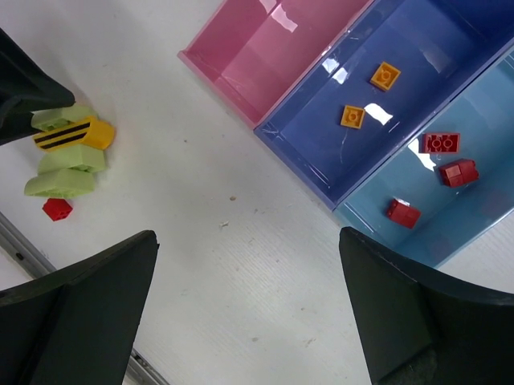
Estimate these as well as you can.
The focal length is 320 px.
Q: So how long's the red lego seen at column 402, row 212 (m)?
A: My estimate is 0.023 metres.
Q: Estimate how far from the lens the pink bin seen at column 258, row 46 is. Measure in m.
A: 0.270 metres or so.
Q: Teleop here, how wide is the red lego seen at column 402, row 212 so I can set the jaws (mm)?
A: I'd say 16 millimetres.
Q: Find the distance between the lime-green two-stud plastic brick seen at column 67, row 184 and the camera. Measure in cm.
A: 27.7 centimetres or so.
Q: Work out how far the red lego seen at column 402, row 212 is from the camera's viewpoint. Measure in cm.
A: I'd say 25.1 centimetres.
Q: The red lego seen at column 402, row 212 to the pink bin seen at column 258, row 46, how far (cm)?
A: Close to 18.3 centimetres.
